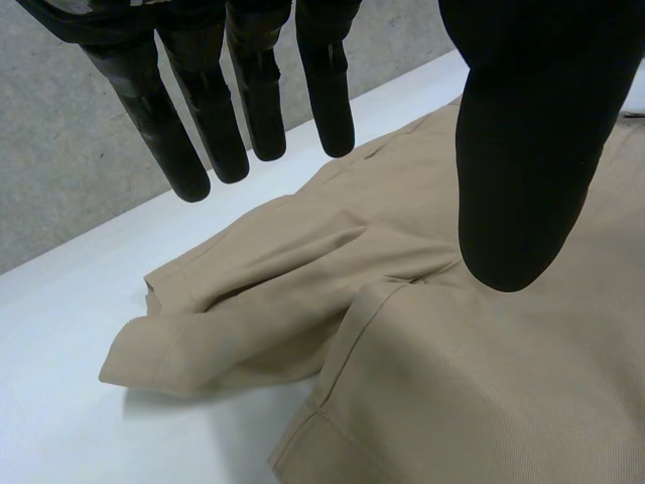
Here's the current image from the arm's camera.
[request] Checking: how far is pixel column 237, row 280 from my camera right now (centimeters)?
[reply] I'd say 28.4 centimeters.
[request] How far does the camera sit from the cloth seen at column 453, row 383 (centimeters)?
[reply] Roughly 16.0 centimeters.
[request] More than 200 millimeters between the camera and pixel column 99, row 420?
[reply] yes
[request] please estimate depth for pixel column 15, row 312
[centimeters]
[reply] Depth: 48.2 centimeters.
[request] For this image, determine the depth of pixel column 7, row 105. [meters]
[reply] About 0.569 meters from the camera.
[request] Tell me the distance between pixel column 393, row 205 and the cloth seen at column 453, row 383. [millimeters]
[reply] My estimate is 185 millimeters.
